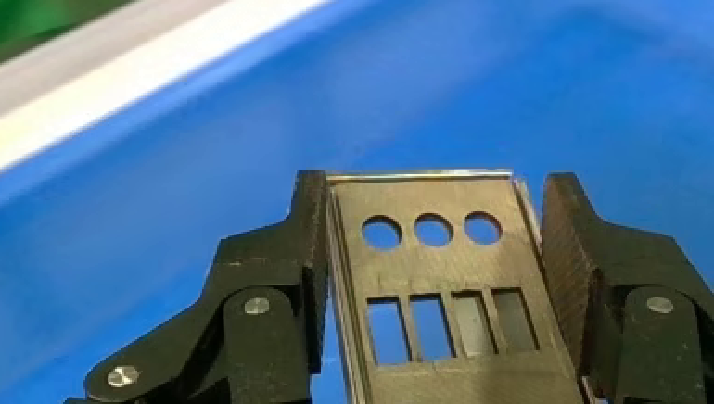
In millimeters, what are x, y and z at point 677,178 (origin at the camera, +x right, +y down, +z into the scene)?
(141, -10, 350)

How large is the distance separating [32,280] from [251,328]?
8.29 inches

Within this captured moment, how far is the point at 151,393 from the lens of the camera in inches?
4.22

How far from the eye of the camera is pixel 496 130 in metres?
0.382

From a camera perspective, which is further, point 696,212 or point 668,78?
point 668,78

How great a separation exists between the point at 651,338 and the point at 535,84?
0.305 meters

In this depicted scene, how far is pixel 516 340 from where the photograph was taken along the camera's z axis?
0.153 metres

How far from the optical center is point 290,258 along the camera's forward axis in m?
0.134

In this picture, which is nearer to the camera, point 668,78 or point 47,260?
point 47,260

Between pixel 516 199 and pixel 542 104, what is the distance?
22.6 centimetres

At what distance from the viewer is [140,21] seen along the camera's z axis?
52.1 centimetres

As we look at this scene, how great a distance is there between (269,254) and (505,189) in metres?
0.064

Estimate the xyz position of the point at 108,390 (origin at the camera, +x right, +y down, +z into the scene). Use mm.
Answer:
(-32, 25, 107)

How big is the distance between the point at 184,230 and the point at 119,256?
0.095ft

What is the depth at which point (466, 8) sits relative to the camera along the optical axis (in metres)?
0.393

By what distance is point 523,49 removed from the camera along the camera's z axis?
41.7 cm

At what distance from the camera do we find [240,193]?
1.144ft

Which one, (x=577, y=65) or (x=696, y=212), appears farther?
(x=577, y=65)

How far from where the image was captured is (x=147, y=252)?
328 millimetres

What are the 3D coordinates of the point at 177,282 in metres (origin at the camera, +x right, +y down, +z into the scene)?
(-0.075, 0.034, 0.342)

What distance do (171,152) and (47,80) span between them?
0.626 feet
